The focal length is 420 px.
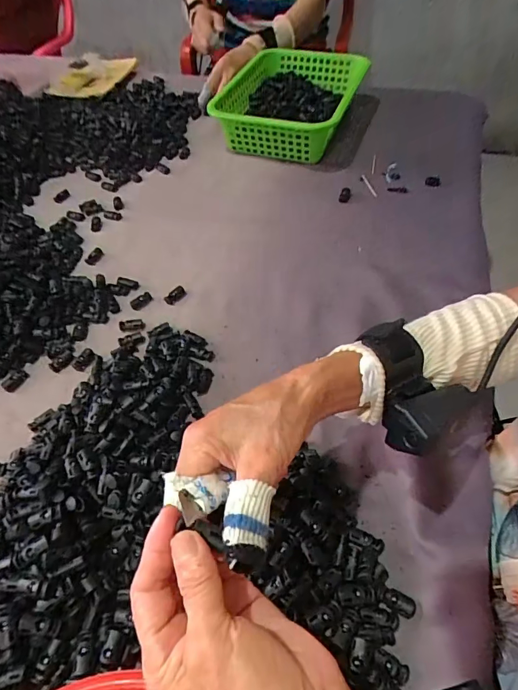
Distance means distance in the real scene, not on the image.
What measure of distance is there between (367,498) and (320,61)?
2.715 feet

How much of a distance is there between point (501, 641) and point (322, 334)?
0.32 meters

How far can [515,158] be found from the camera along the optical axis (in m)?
1.75

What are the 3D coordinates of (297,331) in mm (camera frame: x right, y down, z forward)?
(46, -16, 504)

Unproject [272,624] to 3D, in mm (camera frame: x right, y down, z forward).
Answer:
(7, 146, 215)

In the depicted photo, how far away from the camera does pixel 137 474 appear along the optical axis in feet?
1.15

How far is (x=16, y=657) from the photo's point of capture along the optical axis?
288 mm

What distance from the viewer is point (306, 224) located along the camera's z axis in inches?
23.86

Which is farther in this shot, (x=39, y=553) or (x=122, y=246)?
(x=122, y=246)

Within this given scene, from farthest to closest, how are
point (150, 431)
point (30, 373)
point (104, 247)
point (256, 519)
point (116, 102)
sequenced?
point (116, 102), point (104, 247), point (30, 373), point (150, 431), point (256, 519)

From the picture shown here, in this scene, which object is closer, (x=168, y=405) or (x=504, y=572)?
(x=504, y=572)

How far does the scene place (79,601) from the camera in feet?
1.00

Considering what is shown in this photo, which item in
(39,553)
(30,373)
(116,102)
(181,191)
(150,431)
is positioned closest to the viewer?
(39,553)

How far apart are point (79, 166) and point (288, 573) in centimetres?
74.0

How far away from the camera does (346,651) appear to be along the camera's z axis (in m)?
0.29

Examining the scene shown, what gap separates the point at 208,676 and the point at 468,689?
12.7cm

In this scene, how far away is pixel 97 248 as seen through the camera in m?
0.58

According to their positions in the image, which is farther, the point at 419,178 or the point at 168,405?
the point at 419,178

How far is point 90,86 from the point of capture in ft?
3.15

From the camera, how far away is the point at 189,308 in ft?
1.69

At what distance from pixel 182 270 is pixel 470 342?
1.172ft

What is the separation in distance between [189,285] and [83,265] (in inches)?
6.33

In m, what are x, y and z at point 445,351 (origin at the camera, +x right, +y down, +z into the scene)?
(0.137, 0.005, 0.308)
